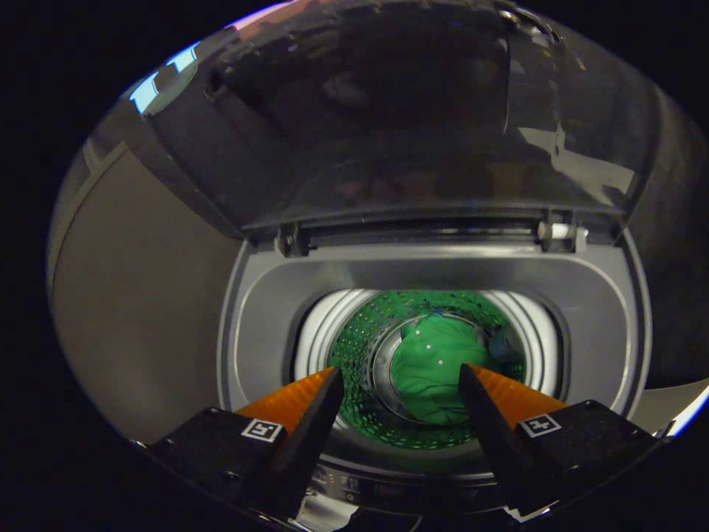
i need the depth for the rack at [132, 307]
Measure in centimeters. Not in the image
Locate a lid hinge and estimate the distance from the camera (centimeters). [557, 232], 14.4 cm
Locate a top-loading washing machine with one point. [432, 270]
